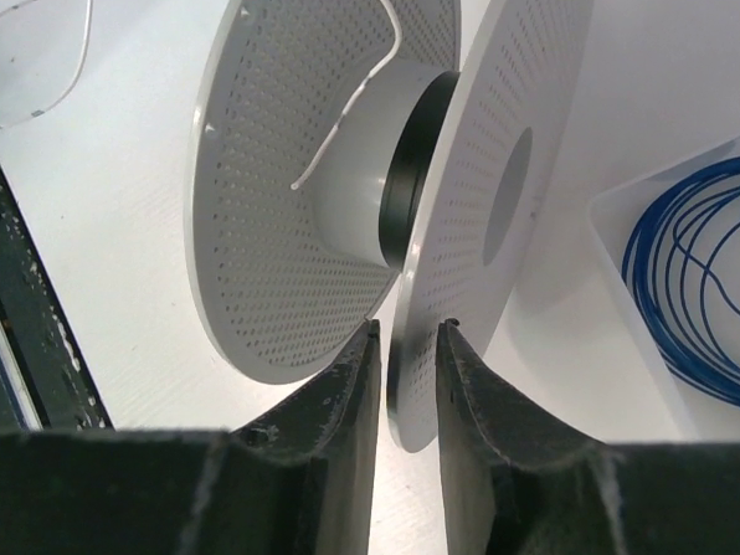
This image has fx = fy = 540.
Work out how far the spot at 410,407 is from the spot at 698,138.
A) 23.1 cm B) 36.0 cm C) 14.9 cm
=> A
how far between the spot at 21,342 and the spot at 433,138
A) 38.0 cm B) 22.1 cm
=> A
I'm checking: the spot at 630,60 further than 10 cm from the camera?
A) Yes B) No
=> A
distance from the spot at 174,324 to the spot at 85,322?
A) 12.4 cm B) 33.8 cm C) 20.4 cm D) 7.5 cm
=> D
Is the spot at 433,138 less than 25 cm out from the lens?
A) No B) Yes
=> B
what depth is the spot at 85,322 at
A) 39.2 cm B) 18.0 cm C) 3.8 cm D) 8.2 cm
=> A
